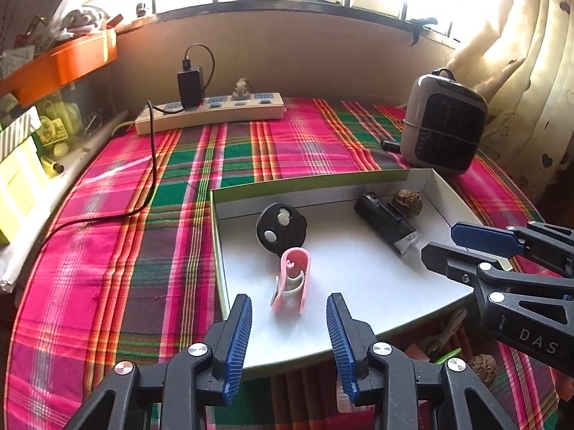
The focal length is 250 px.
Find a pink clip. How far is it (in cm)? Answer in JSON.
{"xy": [296, 260], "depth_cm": 18.5}
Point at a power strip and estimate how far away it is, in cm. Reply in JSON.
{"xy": [266, 105], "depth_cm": 36.7}
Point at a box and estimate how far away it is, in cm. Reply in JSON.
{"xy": [387, 289], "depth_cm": 18.6}
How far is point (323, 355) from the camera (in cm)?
12.3
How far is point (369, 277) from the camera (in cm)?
19.4
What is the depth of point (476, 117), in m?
0.234
